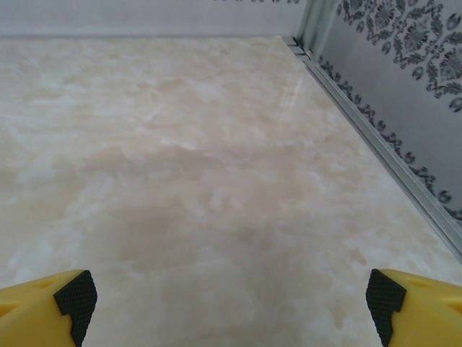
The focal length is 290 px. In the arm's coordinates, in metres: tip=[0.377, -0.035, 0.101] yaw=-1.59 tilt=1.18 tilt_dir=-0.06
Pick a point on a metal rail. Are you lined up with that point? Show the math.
Metal rail: pixel (375, 137)
Spot straight below the gripper: (215, 345)
Error right in the image ≈ 0.171 m
Error up in the image ≈ 0.204 m
Image right, in the arm's axes = (cos(yaw), sin(yaw)) = (cos(-1.59), sin(-1.59)) = (-0.019, -1.000)
Image up, in the arm's axes = (-sin(yaw), cos(yaw)) = (1.000, -0.019)
Move = error right × image right + error up × image up = 0.171 × (-0.019, -1.000) + 0.204 × (1.000, -0.019) = (0.201, -0.175) m
Target = tip + move = (0.377, -0.035) + (0.201, -0.175) = (0.578, -0.210) m
Length of the move = √(0.201² + (-0.175)²) = 0.267 m
Lined up (within 0.02 m)? 0.267 ≥ 0.02, so no
